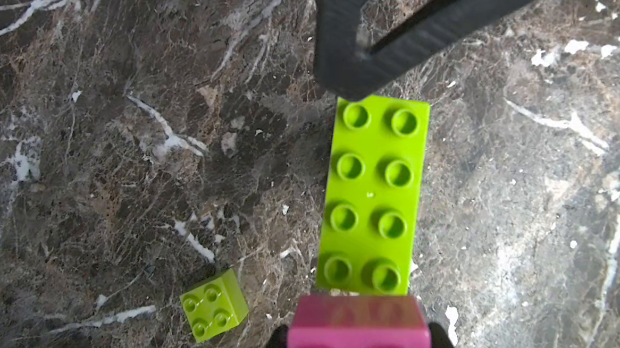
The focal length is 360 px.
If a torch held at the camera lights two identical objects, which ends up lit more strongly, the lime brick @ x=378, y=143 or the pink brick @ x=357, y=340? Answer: the pink brick
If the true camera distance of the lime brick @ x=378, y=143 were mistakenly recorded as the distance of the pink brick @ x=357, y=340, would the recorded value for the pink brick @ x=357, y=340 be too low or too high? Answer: too high
